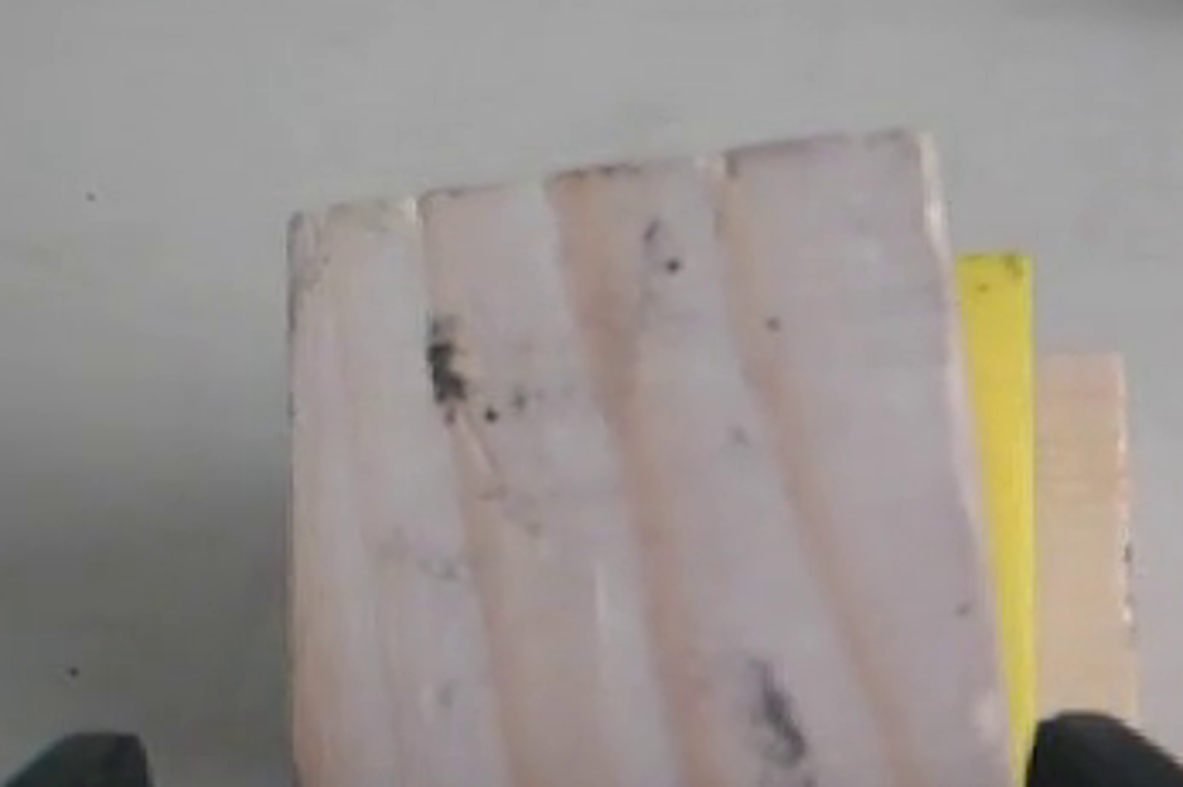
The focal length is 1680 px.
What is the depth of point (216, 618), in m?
0.331
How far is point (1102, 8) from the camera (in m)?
0.312
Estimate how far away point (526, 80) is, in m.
0.339
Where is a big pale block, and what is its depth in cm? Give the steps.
Location: (646, 550)
Opposite edges: (295, 555), (977, 487)
Size in pixels = √((977 − 295)² + (555 − 487)²) = 685 px
True size ≈ 4.9 cm
Depth = focal length × true size ÷ size in pixels = 1680 × 4.9 ÷ 685 = 12.0 cm
